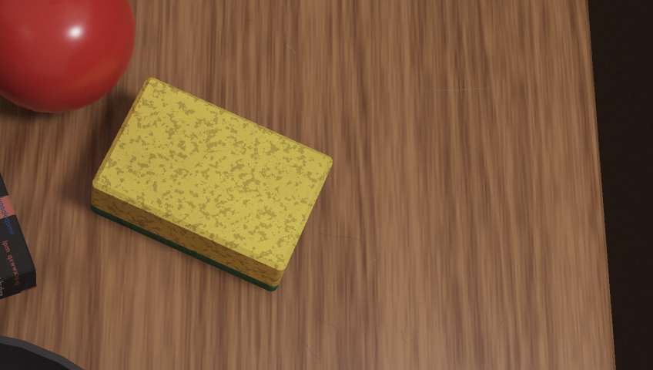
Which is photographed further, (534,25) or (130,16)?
(534,25)

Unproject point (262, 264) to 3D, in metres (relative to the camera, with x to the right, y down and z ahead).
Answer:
(-0.026, 0.033, 0.623)

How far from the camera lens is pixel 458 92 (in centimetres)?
70.0

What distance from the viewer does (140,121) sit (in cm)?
63.5

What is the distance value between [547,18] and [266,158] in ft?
0.559

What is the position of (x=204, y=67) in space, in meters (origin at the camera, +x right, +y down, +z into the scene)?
(-0.055, -0.053, 0.684)

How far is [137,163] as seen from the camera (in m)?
0.628

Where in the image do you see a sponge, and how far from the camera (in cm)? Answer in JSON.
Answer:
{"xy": [209, 183], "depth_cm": 62.9}

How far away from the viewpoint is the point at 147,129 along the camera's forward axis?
63.4 cm

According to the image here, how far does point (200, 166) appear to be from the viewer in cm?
63.2

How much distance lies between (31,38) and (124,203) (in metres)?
0.077

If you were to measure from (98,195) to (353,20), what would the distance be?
0.155 metres

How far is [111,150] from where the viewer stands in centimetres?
62.9

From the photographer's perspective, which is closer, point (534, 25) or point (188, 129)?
point (188, 129)

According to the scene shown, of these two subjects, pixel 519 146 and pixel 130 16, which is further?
pixel 519 146

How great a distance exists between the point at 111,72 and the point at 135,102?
17 mm

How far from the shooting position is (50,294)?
632 millimetres

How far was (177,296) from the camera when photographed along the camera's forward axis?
641 millimetres
